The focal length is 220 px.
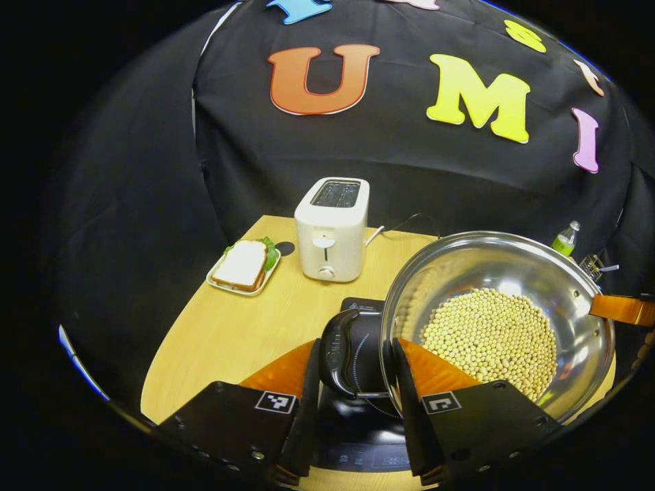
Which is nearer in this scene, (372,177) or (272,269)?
(272,269)

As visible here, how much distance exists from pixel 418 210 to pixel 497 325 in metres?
0.499

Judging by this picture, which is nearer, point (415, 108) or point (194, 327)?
point (194, 327)

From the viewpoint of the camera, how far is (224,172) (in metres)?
0.616

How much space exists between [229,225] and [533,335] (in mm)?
843

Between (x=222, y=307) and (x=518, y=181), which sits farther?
(x=518, y=181)

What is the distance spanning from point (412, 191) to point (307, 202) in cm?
35.9

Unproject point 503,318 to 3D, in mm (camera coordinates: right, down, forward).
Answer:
(198, 96, 176)

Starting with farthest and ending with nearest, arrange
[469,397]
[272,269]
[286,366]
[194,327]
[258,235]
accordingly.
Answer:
[258,235] → [272,269] → [194,327] → [286,366] → [469,397]

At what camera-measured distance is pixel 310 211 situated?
34.7 cm

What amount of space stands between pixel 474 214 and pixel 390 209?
28.3cm

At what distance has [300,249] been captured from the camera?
0.386 m

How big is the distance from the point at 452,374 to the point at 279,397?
0.279ft

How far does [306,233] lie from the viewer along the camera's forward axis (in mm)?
355

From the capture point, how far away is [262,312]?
351mm

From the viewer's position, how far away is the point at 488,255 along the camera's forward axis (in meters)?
0.199

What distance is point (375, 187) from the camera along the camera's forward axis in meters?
0.594

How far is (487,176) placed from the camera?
1.655 ft

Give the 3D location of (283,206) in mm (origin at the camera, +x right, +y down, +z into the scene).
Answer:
(-143, -141, 680)

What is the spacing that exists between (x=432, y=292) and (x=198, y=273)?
2.430ft

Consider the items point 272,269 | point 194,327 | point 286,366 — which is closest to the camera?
point 286,366

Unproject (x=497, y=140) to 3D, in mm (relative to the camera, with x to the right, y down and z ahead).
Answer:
(487, -373, 432)

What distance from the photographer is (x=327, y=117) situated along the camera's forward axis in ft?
1.603
